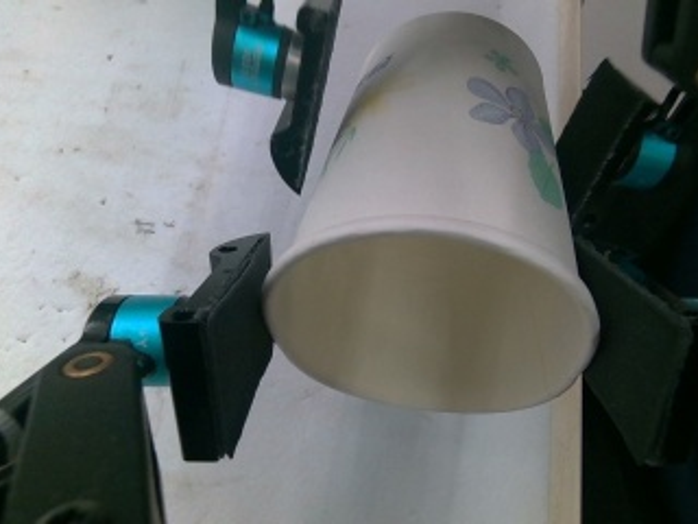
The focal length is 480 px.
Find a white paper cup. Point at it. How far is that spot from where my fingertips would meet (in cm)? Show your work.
Where the fingertips would meet: at (415, 292), depth ≈ 11.4 cm
White paper cup: at (450, 232), depth ≈ 6.2 cm
Forward = object depth - fingertip depth = 6.2 - 11.4 = -5.2 cm
Right of the fingertips ≈ 0.0 cm
Down from the fingertips ≈ -1.1 cm
Distance = √(forward² + right² + down²) = √((-5.2)² + 0.0² + (-1.1)²) = 5.3 cm
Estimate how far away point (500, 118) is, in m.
0.08
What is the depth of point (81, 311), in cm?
17.8
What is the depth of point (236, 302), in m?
0.08
